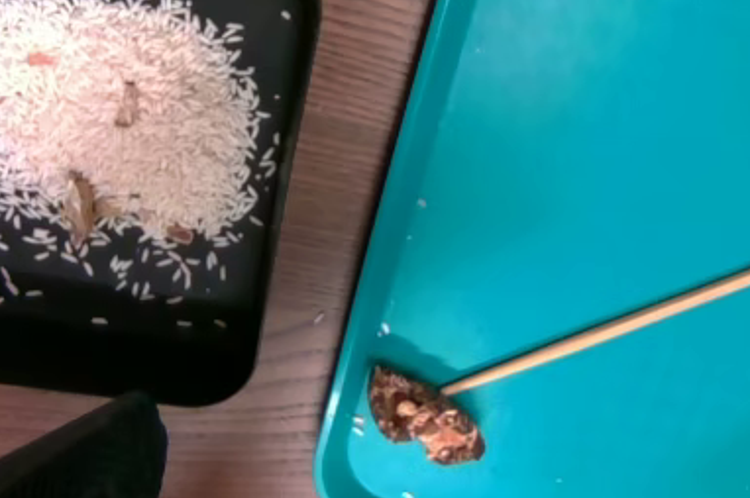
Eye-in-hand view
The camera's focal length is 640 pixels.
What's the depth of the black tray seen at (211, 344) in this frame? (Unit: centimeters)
28.8
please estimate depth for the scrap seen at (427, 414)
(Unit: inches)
11.7
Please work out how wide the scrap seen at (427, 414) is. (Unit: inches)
1.0
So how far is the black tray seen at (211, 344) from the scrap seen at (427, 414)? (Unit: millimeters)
104
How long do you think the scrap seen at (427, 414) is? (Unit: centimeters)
6.3
